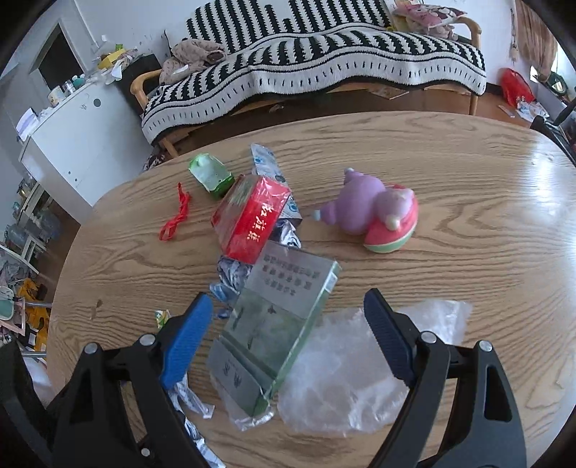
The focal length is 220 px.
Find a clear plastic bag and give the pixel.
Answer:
(360,374)

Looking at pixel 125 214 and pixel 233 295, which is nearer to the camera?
pixel 233 295

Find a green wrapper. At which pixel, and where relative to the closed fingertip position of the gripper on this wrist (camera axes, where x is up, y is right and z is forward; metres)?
(211, 175), offset (0.109, -0.095, 0.119)

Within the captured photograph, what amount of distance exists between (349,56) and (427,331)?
2.883 ft

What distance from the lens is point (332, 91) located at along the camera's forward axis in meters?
0.755

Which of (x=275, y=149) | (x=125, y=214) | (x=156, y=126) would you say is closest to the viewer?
(x=275, y=149)

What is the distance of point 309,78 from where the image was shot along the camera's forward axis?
0.673 metres

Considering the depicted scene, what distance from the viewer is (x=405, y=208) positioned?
0.138m

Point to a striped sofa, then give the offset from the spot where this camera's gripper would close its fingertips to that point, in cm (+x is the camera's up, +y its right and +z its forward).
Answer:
(324, 61), offset (67.3, 12.6, 48.5)

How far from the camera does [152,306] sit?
0.643 ft

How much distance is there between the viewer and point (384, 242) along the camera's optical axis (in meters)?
0.145

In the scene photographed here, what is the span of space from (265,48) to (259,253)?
95.4 centimetres

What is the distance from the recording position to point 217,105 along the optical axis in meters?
0.764

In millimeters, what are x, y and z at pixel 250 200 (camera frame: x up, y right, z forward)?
(21, -24, 133)

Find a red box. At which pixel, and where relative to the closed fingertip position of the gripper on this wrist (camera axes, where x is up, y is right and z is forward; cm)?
[251, 219], offset (4.6, -2.4, 0.7)

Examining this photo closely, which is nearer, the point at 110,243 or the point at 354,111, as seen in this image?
the point at 110,243

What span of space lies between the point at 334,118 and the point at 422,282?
10.01 inches

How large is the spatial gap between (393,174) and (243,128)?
1.298 m

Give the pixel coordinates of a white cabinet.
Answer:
[72,143]

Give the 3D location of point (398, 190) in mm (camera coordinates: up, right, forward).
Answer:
(32, 80, 145)

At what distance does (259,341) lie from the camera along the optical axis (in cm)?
11.7

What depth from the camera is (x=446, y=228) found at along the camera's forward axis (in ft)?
0.522

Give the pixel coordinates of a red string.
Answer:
[176, 217]
